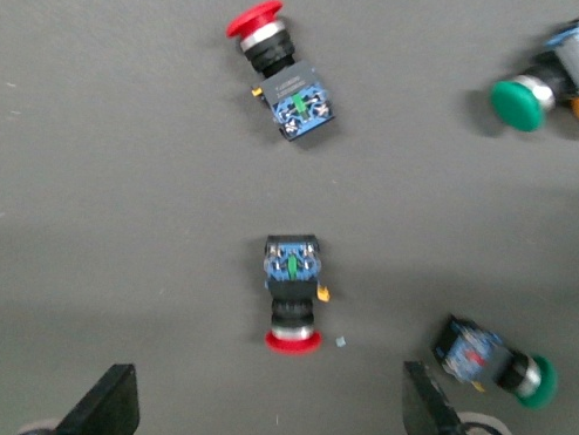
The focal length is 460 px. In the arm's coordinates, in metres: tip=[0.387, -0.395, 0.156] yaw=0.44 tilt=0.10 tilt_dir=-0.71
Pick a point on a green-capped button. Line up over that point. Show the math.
Green-capped button: at (519, 106)
Going straight down, the gripper lands at: (275, 280)
Offset right in the picture ≈ 0.158 m
Offset up in the picture ≈ 0.108 m
Picture right, in the arm's axes = (cos(yaw), sin(yaw)) = (cos(0.44), sin(0.44)) = (0.905, 0.426)
Picture up, in the arm's axes = (-sin(yaw), cos(yaw)) = (-0.426, 0.905)
Move = offset right · picture right + offset up · picture up = 0.158 · (0.905, 0.426) + 0.108 · (-0.426, 0.905) = (0.097, 0.165) m
Goal = tip + move = (0.387, -0.395) + (0.097, 0.165) = (0.484, -0.230) m
Distance to move = √(0.097² + 0.165²) = 0.191 m
Lined up before the move (within 0.02 m)? 0.191 ≥ 0.02, so no
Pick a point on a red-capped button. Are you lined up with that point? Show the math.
Red-capped button: at (293, 299)
Going straight down, the gripper lands at: (275, 280)
Offset right in the picture ≈ 0.012 m
Offset up in the picture ≈ -0.014 m
Picture right, in the arm's axes = (cos(yaw), sin(yaw)) = (cos(0.44), sin(0.44)) = (0.905, 0.426)
Picture up, in the arm's axes = (-sin(yaw), cos(yaw)) = (-0.426, 0.905)
Move = offset right · picture right + offset up · picture up = 0.012 · (0.905, 0.426) + (-0.014) · (-0.426, 0.905) = (0.017, -0.008) m
Goal = tip + move = (0.387, -0.395) + (0.017, -0.008) = (0.404, -0.403) m
Distance to move = √(0.017² + (-0.008)²) = 0.019 m
Lined up (within 0.02 m)? 0.019 < 0.02, so yes
